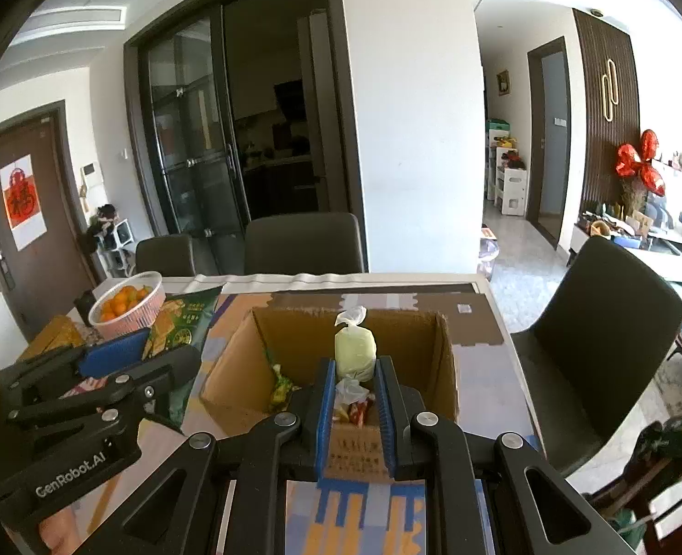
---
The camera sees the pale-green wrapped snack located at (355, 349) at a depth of 121 millimetres.
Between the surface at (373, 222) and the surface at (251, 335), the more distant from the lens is the surface at (373, 222).
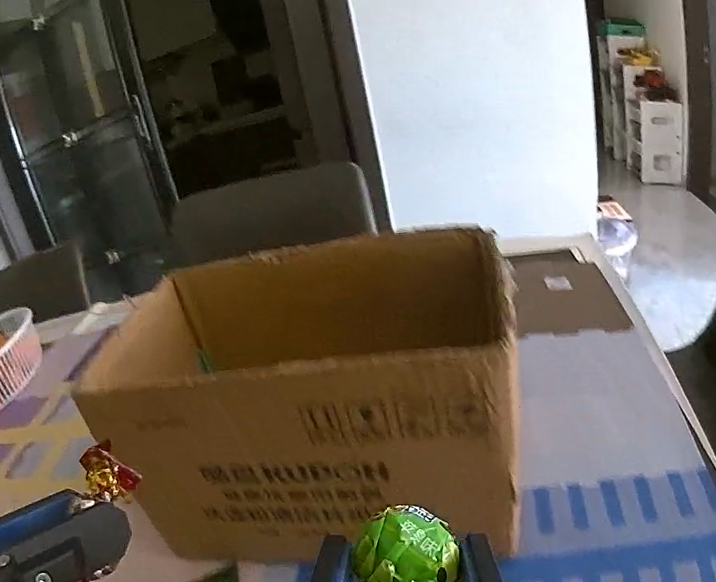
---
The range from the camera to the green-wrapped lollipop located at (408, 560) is 95 millimetres.
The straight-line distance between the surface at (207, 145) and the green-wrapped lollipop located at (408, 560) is 3686 millimetres.
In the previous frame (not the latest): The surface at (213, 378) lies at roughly 251 millimetres from the camera.
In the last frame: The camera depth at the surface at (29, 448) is 482 millimetres.
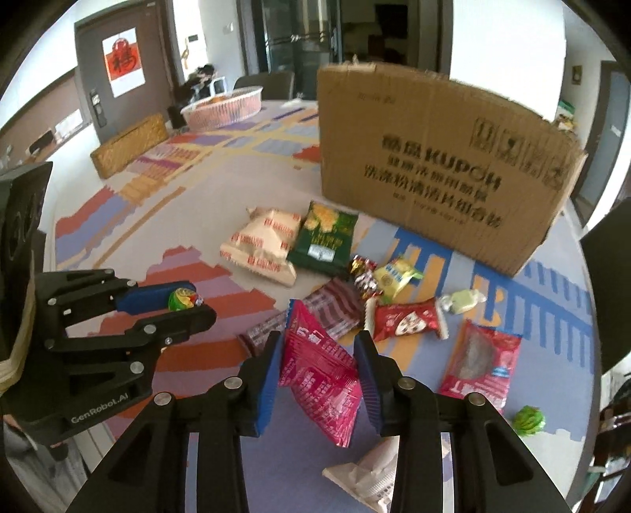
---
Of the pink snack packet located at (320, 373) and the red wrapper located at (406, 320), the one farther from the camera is the red wrapper.
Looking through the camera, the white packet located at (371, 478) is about 88 millimetres away.
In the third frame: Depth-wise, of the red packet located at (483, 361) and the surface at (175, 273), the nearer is the red packet located at (483, 361).
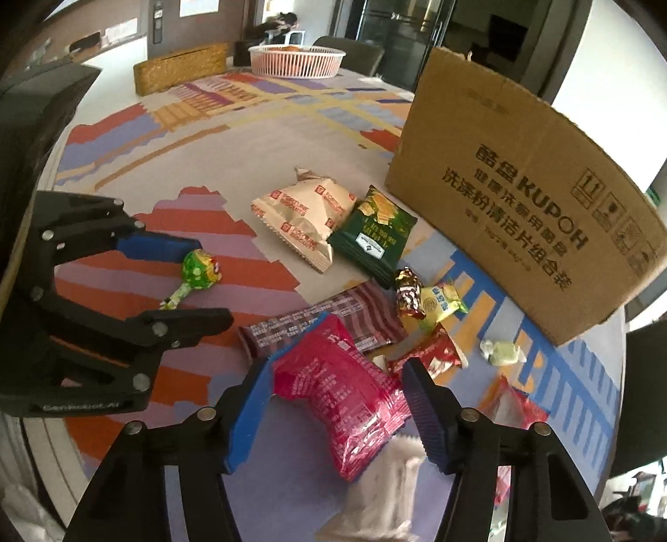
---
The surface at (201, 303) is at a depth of 154 millimetres.
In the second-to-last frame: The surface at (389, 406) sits 66 millimetres from the camera.
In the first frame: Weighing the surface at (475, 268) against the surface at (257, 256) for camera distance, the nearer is the surface at (257, 256).
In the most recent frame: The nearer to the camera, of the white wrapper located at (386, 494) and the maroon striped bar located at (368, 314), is the white wrapper.
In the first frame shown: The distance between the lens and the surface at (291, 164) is 3215 millimetres.
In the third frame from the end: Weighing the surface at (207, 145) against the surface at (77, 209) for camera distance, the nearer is the surface at (77, 209).
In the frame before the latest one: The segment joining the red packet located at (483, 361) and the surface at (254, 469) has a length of 168 millimetres.
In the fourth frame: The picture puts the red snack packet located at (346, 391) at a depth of 104 millimetres.
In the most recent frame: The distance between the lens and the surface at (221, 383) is 127 millimetres.
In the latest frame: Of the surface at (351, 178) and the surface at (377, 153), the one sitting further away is the surface at (377, 153).
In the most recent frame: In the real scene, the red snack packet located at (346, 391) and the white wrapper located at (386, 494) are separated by 51 millimetres, point to point.
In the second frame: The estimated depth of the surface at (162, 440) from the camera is 242 millimetres.
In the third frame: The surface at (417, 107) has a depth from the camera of 139 millimetres.
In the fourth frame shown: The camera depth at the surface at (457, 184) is 187 millimetres.
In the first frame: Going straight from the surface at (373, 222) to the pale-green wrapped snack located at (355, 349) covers 1318 millimetres.
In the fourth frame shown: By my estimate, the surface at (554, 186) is 125 millimetres from the camera.
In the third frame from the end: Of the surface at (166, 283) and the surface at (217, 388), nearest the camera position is the surface at (217, 388).
